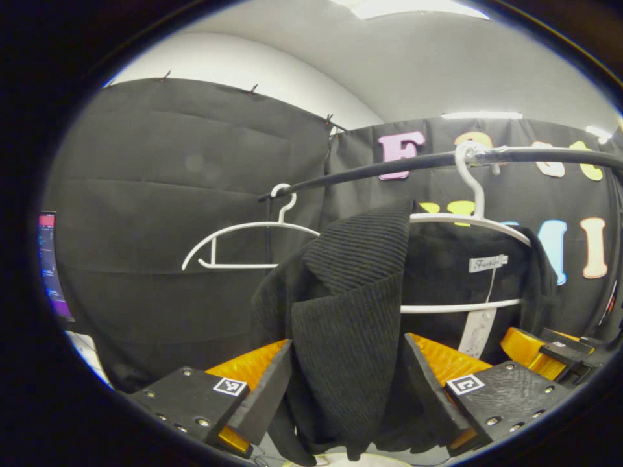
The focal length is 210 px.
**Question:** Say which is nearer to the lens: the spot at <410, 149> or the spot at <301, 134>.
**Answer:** The spot at <410, 149>

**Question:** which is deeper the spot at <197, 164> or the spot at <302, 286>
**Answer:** The spot at <197, 164>

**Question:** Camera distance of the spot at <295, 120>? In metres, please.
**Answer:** 1.128 meters

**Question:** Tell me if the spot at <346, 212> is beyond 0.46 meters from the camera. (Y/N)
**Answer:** Y

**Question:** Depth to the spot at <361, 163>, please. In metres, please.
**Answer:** 1.110 meters

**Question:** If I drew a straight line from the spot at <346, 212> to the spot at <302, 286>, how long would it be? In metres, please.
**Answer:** 0.996 meters

